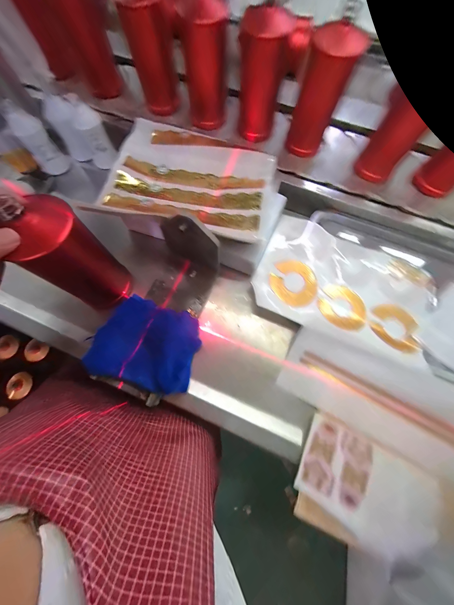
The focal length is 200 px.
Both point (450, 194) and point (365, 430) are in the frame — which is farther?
point (450, 194)

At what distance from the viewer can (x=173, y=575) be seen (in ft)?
0.437

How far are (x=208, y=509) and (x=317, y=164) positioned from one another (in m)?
0.609

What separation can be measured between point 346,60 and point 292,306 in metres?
0.409

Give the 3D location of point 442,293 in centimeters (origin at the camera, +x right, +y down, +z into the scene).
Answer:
(41.2, -1.6, 38.7)

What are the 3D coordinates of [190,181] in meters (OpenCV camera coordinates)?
(-0.072, -0.239, 0.399)

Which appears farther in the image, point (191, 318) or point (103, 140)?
point (103, 140)

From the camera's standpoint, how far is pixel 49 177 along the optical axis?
1.535 ft

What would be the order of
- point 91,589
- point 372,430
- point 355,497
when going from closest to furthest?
point 91,589 → point 355,497 → point 372,430

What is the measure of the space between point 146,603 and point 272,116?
0.687 m

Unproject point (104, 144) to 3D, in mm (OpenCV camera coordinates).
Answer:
(-262, -339, 434)

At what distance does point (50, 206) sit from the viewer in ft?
0.755

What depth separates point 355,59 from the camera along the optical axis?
13.05 inches

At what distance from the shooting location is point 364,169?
0.437m

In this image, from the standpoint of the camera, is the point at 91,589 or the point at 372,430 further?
the point at 372,430

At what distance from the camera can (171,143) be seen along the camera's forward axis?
16.73 inches

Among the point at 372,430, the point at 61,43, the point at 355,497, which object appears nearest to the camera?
the point at 355,497

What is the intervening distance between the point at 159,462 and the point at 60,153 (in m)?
0.602

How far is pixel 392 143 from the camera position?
0.397m

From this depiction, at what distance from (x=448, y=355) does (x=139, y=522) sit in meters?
0.517

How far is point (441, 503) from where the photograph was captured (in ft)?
0.858

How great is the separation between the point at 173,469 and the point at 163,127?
1.884 ft

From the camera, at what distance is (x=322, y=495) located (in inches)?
10.72
